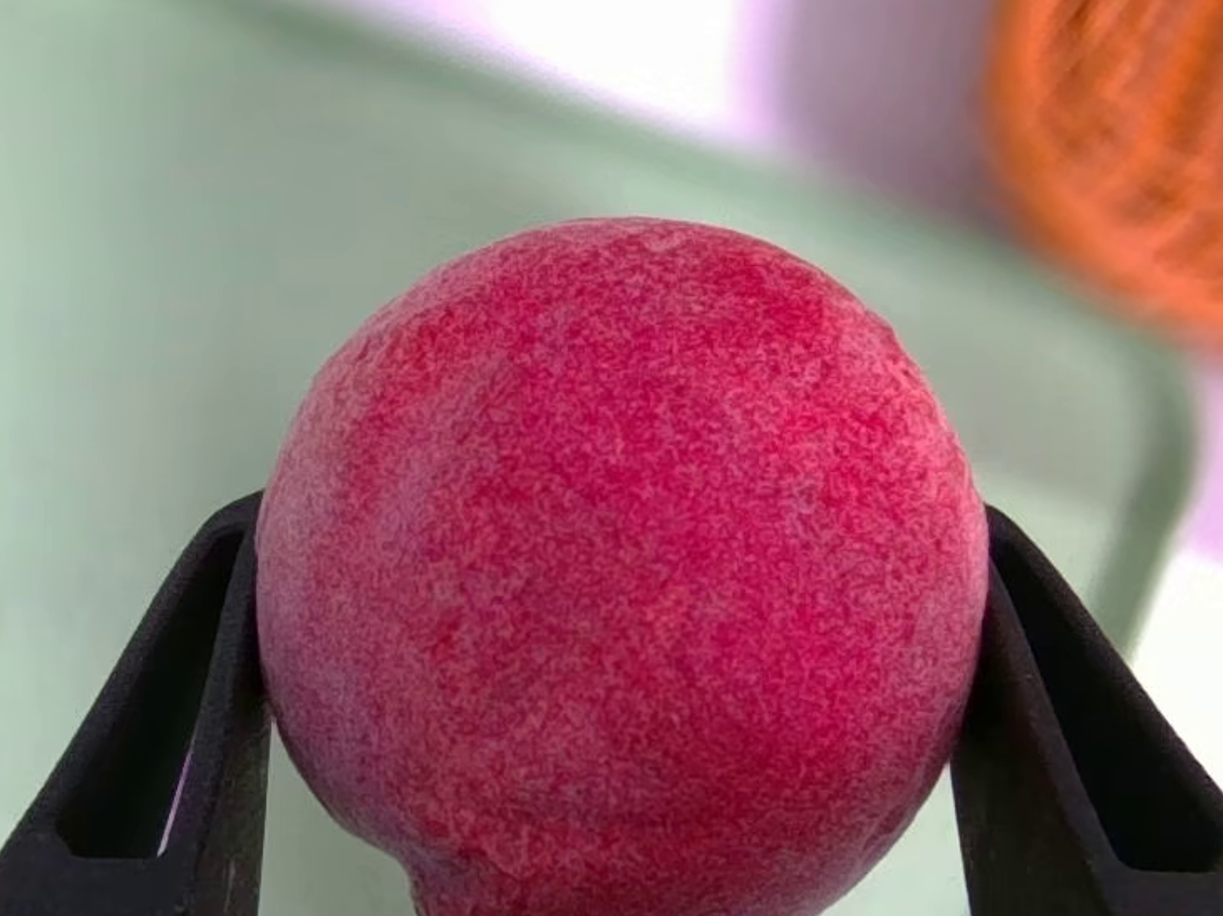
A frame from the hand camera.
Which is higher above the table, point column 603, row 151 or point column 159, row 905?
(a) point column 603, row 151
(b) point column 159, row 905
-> (b) point column 159, row 905
